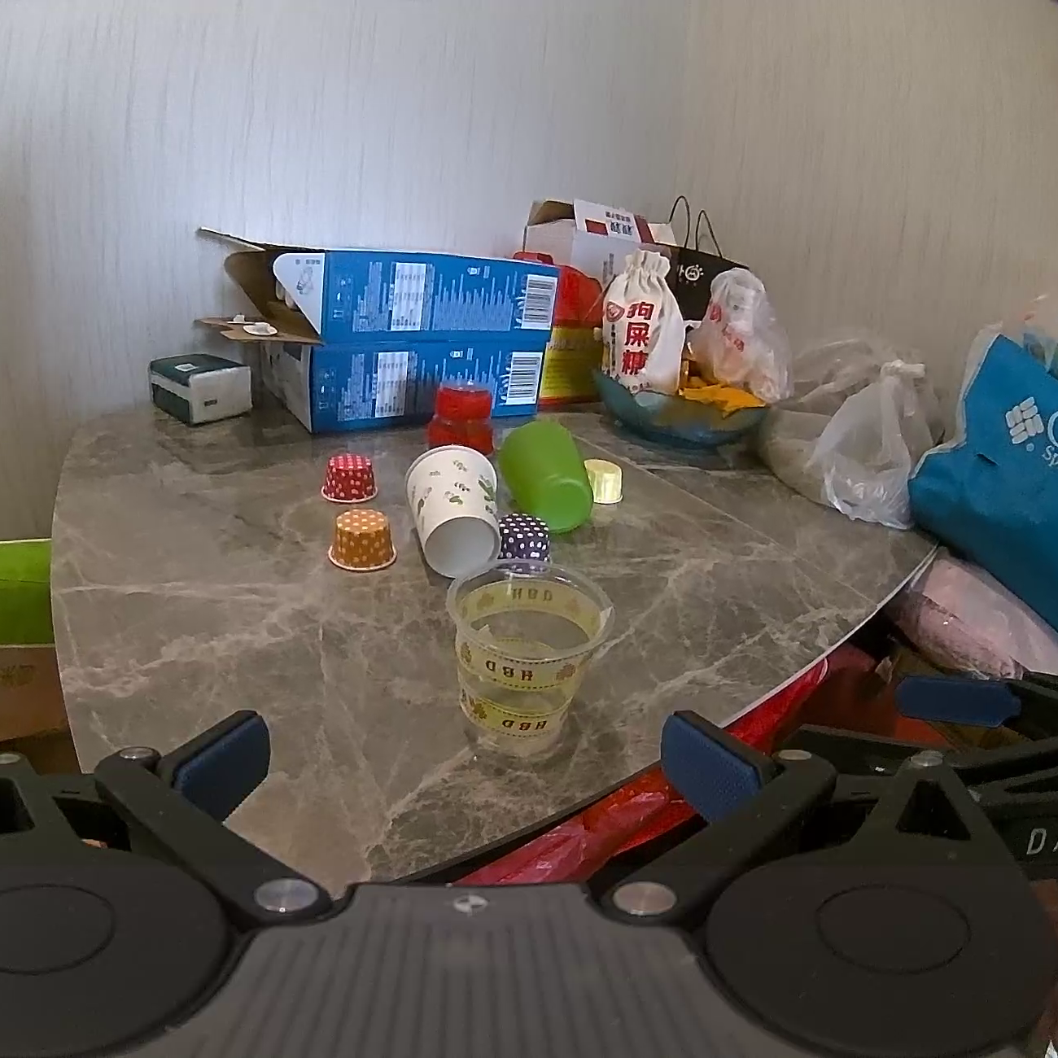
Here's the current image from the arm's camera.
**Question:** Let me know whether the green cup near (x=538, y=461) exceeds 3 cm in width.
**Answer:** yes

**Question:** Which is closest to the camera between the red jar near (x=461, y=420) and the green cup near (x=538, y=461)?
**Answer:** The green cup sits closer.

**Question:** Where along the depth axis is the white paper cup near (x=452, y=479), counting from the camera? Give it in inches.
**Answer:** The depth is 17 in.

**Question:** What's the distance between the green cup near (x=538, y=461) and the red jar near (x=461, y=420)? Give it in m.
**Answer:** ~0.15 m

